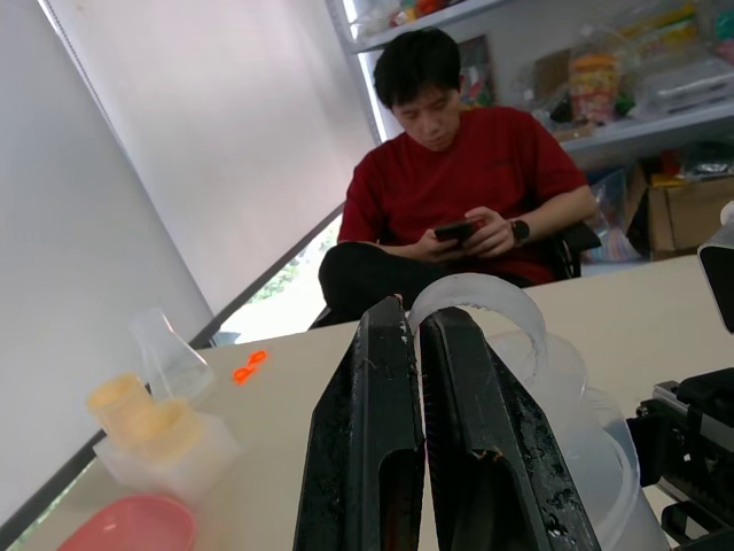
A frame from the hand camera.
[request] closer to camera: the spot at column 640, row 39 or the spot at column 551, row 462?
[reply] the spot at column 551, row 462
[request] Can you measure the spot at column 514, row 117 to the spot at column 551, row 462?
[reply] approx. 1113 mm
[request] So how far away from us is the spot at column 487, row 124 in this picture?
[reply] approx. 1051 mm
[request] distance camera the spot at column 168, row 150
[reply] approx. 964 mm
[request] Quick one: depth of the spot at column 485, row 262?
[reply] approx. 984 mm
